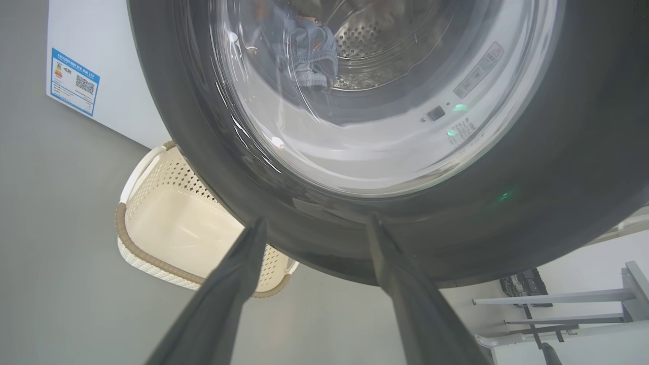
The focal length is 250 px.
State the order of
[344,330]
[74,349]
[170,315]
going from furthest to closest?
1. [344,330]
2. [170,315]
3. [74,349]

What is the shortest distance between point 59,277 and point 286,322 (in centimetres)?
39.5

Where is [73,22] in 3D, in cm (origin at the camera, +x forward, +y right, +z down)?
(29.6, -32.1, -20.0)

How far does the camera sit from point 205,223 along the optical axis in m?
0.52

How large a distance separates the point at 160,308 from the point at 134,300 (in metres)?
0.04

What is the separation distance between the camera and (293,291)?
22.77 inches

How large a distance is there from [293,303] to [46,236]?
0.45m

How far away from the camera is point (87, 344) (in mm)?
315

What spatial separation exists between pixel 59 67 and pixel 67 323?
367 millimetres

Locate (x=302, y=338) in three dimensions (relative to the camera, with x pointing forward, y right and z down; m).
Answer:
(0.540, -0.045, 0.354)

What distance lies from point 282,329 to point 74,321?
1.135 ft

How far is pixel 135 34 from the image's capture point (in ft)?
0.84

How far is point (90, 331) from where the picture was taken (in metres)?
0.32

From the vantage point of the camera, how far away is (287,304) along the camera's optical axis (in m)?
0.55

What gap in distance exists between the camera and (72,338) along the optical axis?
30.9 centimetres

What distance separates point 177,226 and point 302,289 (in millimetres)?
316

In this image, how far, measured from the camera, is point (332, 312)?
2.061 ft

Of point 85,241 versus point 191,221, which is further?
point 191,221

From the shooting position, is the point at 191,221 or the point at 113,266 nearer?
the point at 113,266

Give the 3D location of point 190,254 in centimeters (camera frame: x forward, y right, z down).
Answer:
(47.2, -25.5, 14.9)

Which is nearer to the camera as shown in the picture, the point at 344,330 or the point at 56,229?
the point at 56,229

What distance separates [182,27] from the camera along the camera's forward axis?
0.26m

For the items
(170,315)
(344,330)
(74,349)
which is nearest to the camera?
(74,349)
